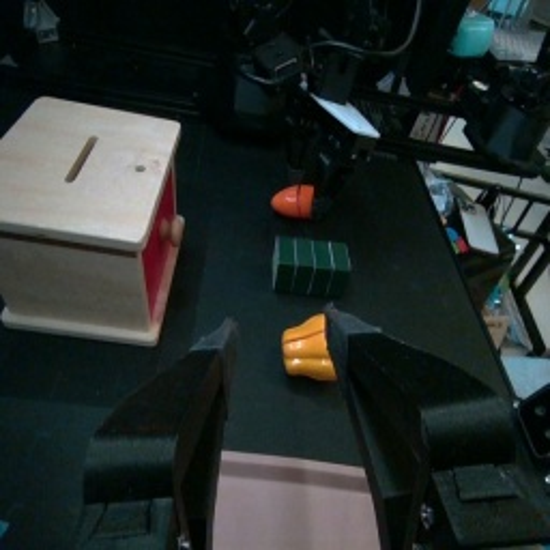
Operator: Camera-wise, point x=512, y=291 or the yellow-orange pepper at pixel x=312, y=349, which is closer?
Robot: yellow-orange pepper at pixel x=312, y=349
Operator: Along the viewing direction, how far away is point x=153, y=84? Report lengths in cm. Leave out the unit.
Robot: 59.7
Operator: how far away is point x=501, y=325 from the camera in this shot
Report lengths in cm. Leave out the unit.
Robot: 124.0
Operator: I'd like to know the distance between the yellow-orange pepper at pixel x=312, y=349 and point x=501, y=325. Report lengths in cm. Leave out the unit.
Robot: 123.3
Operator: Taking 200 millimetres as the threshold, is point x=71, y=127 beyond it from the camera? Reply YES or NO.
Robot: YES
